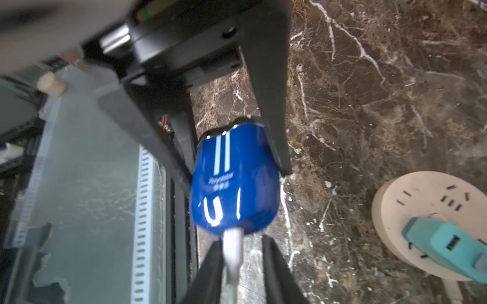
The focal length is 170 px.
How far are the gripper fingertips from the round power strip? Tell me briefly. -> 8.8 inches in a straight line.
